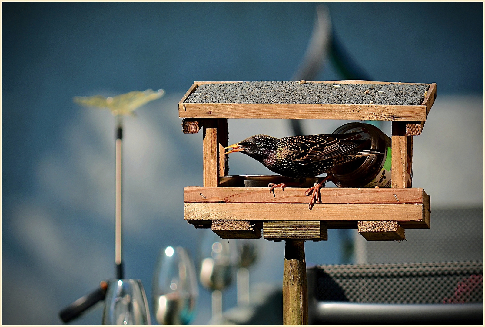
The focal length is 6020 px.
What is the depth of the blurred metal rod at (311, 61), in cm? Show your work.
Edge pixels: (328, 8), (291, 128)
True size ≈ 24.6 cm
Size in pixels = √((328 - 291)² + (128 - 8)²) = 126 px
Distance = focal length · true size / size in pixels = 6020 · 24.6 / 126 = 1175.3 cm
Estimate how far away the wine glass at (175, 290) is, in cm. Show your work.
Edge pixels: (176, 246), (176, 324)
True size ≈ 11.3 cm
Size in pixels = 324 - 246 = 78 px
Distance = focal length · true size / size in pixels = 6020 · 11.3 / 78 = 872.1 cm
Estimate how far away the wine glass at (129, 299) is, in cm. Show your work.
Edge pixels: (102, 316), (150, 316)
True size ≈ 6.5 cm
Size in pixels = 150 - 102 = 48 px
Distance = focal length · true size / size in pixels = 6020 · 6.5 / 48 = 815.2 cm
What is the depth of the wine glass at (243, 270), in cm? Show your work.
Edge pixels: (247, 240), (246, 304)
True size ≈ 12.5 cm
Size in pixels = √((247 - 246)² + (304 - 240)²) = 64 px
Distance = focal length · true size / size in pixels = 6020 · 12.5 / 64 = 1175.8 cm
